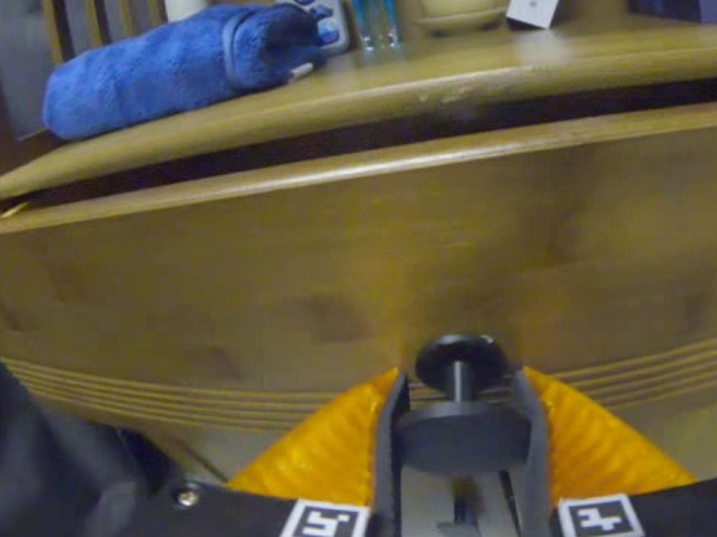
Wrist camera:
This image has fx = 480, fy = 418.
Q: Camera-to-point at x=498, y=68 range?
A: Roughly 15.4 cm.
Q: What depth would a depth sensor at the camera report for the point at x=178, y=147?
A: Roughly 19.2 cm.
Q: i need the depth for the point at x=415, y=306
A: Roughly 14.5 cm.
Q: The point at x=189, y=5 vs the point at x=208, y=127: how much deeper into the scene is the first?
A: Roughly 18.6 cm.
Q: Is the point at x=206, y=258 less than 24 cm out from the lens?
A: Yes.
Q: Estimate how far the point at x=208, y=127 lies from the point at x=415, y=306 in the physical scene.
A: Roughly 12.1 cm.
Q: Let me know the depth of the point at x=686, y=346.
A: Roughly 14.4 cm.
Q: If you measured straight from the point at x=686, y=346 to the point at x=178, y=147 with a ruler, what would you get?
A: Roughly 22.0 cm.
